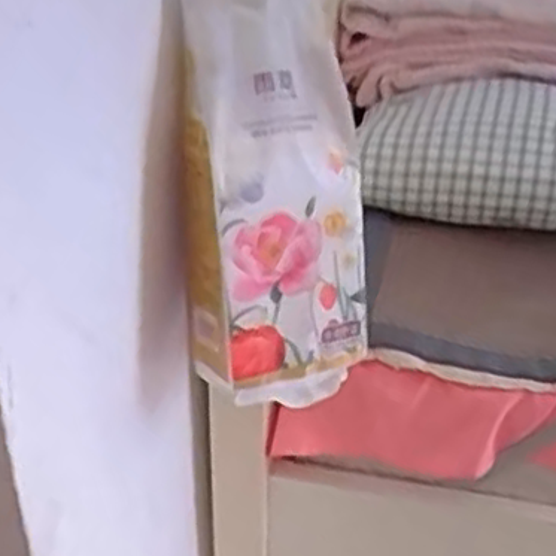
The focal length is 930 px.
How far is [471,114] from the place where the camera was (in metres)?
1.065

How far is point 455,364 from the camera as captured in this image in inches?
36.29

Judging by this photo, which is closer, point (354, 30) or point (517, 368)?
point (517, 368)

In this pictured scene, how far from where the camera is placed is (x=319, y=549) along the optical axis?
42.21 inches

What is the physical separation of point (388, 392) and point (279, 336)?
0.663ft

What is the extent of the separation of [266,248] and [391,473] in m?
0.384

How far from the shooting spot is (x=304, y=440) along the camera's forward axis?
0.976 metres

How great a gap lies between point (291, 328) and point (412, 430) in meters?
0.244

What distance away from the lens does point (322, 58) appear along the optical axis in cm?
71.3

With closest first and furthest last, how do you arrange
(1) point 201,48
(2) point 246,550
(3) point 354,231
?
(1) point 201,48 < (3) point 354,231 < (2) point 246,550

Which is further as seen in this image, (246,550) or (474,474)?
(246,550)

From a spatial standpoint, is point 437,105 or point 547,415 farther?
point 437,105

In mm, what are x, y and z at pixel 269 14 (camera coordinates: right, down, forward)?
(-7, -191, 684)

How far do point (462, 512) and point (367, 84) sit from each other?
0.534 metres

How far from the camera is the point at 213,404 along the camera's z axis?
930 mm

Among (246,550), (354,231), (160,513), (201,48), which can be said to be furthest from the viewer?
(246,550)

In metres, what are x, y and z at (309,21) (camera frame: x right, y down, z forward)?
(0.024, -0.195, 0.720)

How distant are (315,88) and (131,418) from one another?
0.308 meters

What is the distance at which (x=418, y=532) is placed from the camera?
1036mm

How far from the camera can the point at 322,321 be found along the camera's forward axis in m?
0.784

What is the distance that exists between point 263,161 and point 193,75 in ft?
0.275

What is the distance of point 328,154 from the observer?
72.7cm

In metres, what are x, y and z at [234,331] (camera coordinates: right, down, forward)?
(-0.035, 0.044, 0.761)
